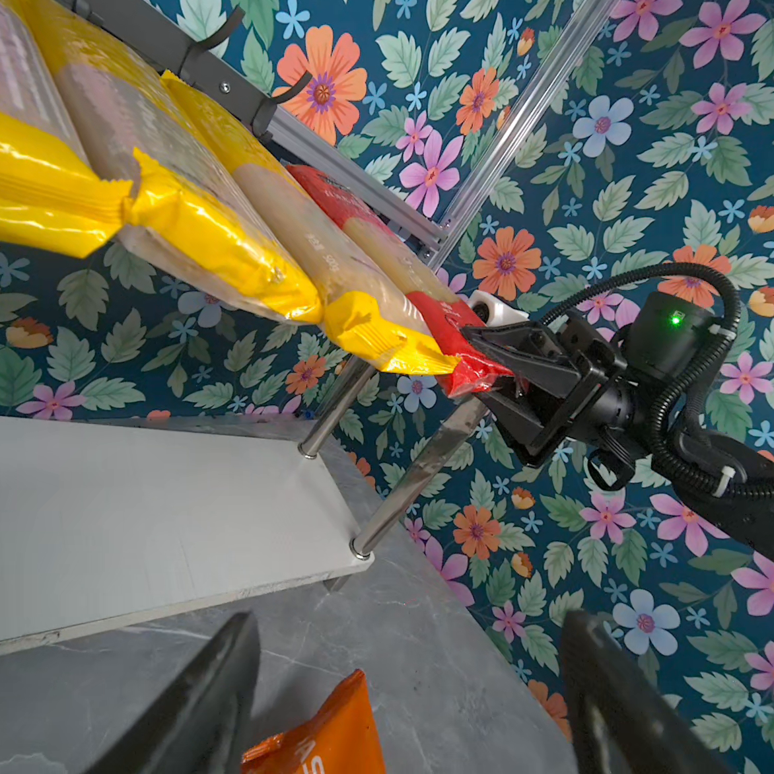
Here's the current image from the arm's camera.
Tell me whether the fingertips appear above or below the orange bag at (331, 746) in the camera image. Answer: In the camera image, the fingertips are above the orange bag at (331, 746).
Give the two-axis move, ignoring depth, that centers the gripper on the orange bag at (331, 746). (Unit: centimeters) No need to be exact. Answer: Adjust 7 cm to the left and 32 cm down.
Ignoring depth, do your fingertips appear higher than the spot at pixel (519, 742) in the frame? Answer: Yes.
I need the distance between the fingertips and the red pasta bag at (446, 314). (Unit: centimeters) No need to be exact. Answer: My estimate: 21 cm.
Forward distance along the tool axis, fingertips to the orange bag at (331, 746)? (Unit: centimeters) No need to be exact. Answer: Around 13 cm forward.
